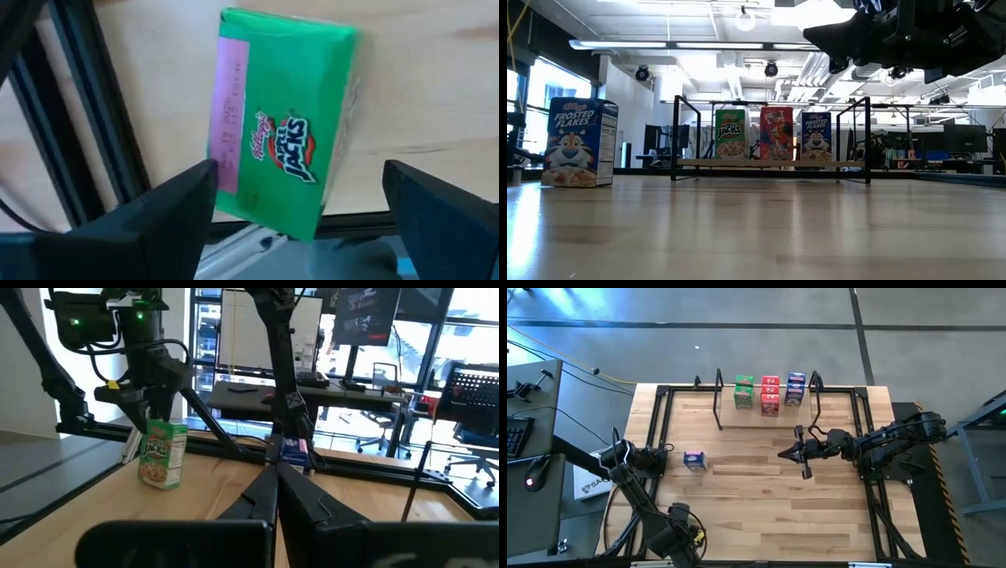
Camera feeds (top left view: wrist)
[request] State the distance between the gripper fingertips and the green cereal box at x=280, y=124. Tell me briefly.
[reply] From the end effector fingertips to the green cereal box at x=280, y=124 it is 2.3 cm.
